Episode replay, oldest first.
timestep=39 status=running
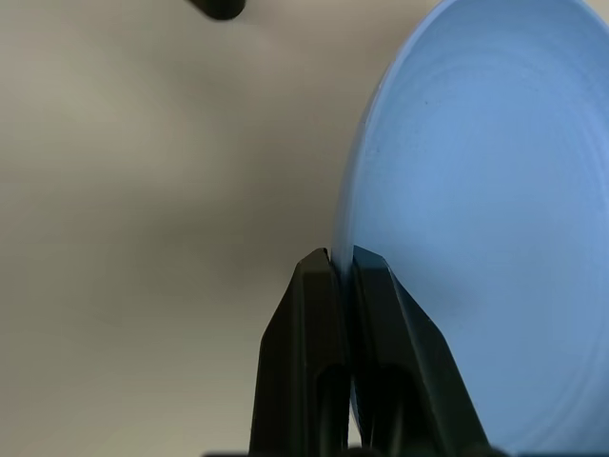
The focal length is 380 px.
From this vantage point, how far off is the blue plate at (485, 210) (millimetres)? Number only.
136
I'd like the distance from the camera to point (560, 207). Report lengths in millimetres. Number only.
157
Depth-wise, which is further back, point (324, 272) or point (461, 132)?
point (461, 132)
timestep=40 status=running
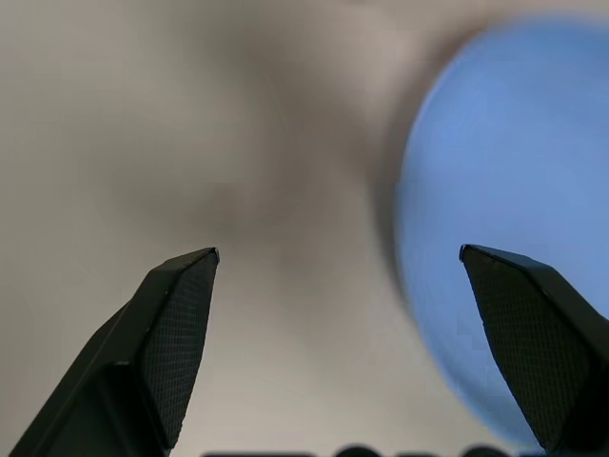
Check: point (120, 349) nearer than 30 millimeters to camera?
No.
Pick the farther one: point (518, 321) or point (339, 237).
point (339, 237)
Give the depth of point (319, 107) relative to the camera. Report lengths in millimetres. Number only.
156
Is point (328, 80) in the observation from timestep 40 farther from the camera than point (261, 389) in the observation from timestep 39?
Yes.
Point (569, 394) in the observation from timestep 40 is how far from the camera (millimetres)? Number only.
63
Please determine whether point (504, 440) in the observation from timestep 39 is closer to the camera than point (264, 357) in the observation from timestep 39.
No.
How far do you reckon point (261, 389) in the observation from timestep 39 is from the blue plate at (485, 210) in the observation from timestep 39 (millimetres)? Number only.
111
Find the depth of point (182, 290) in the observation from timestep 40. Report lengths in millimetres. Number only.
77
